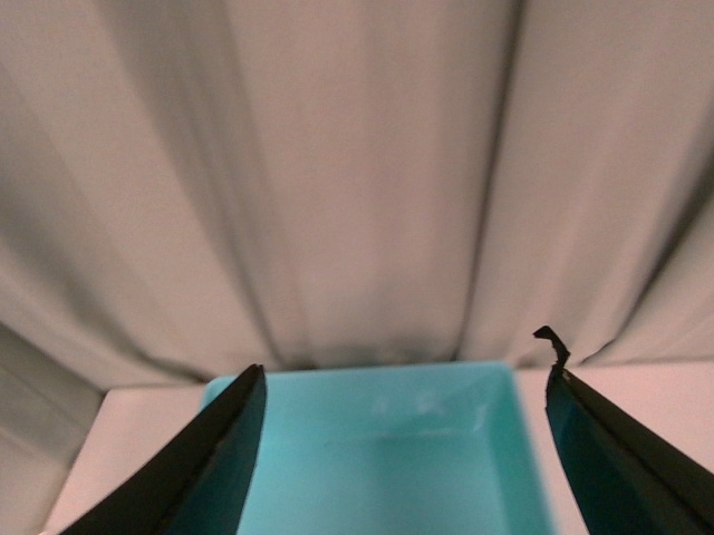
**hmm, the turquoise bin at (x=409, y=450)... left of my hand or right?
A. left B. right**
B. right

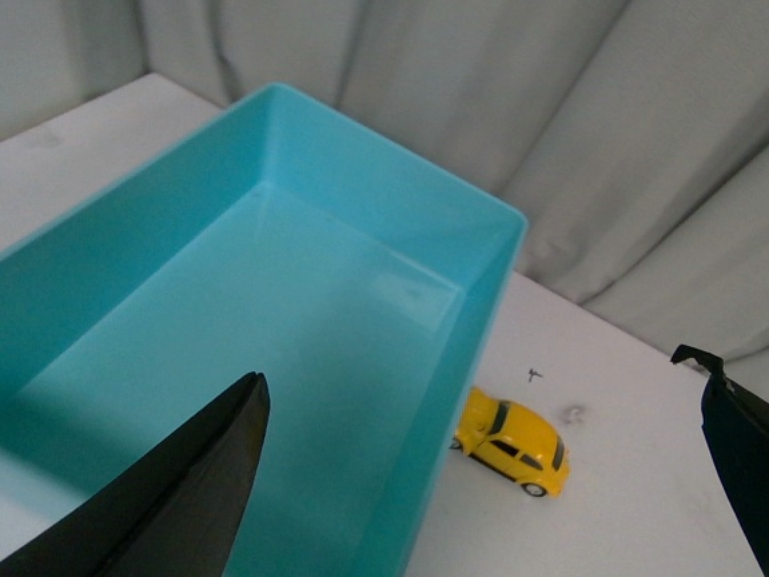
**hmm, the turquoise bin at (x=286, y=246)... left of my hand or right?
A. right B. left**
B. left

